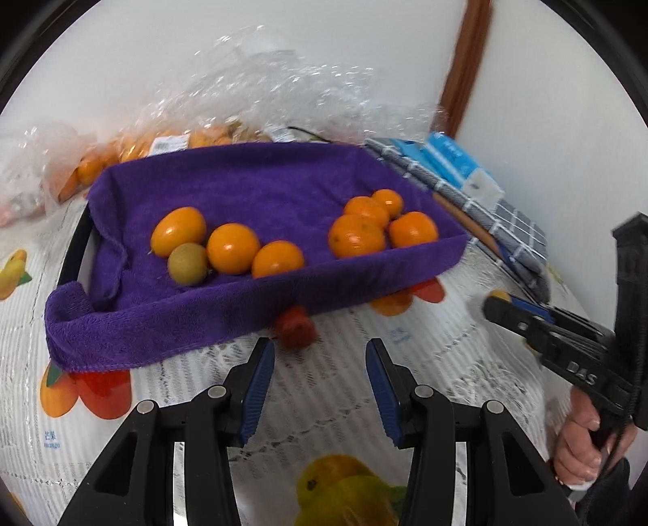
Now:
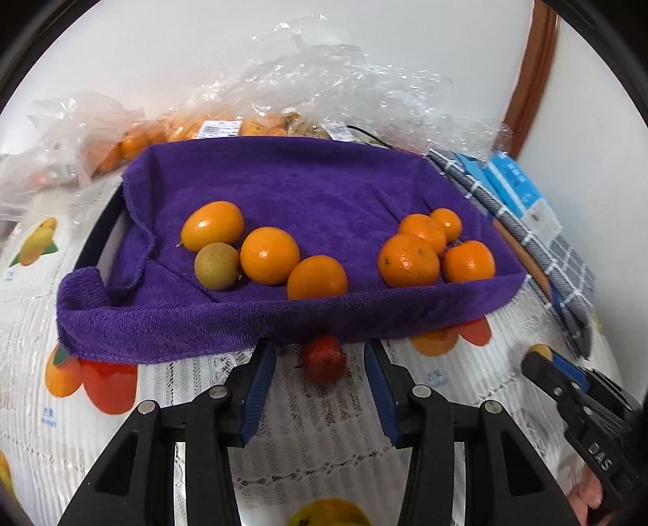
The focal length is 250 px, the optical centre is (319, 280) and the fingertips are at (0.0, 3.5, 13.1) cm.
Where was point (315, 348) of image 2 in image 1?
[286, 318]
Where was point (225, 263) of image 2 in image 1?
[195, 259]
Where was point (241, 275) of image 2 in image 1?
[210, 269]
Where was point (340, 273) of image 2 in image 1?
[297, 252]
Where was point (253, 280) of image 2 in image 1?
[222, 272]
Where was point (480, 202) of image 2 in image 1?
[419, 179]
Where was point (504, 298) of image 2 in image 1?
[452, 258]
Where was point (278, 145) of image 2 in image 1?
[224, 153]
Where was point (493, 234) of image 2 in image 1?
[433, 205]
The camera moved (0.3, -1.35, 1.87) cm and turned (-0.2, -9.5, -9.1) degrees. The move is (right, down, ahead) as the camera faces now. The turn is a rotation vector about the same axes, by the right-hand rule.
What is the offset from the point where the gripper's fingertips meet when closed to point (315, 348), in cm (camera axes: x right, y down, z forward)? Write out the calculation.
Match in image 1: (286, 318)
Lens distortion: small
With the camera's turn undone = (286, 318) rotated by (0.2, 9.5, 9.1) degrees = (322, 314)
Disparity in y = 314 - 348 = -34 px
Pixels from centre = 314 - 280 = 34 px
Depth = (focal length * move down - pixels from centre * move ahead) / disparity = (250 * (-1.35) - 34 * 1.87) / (-34) = (-337.5 - 63.58) / (-34) = -401.08 / (-34) = 11.8 cm
Right of the camera = (x - centre x) * depth / focal length = (315 - 319) * 11.8 / 250 = -0.2 cm
Down from the camera = (y - centre y) * depth / focal length = (348 - 280) * 11.8 / 250 = 3.2 cm
Offset = (right, down, depth) - fingertips = (-0.2, 3.2, 11.8) - (0.0, 3.5, 13.1) = (-0.2, -0.3, -1.3) cm
If I closed now, would that point be between the fingertips? yes
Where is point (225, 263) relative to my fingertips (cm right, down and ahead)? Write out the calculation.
Match in image 1: (195, 259)
Lens distortion: too large to triangulate
Depth ≈ 12.6 cm
Right of the camera ≈ -5.0 cm
Down from the camera ≈ -0.9 cm
Offset = (right, down, depth) - fingertips = (-5.0, -0.9, 12.6) - (0.0, 3.5, 13.1) = (-5.0, -4.4, -0.5) cm
If I closed now, would that point be between the fingertips? no
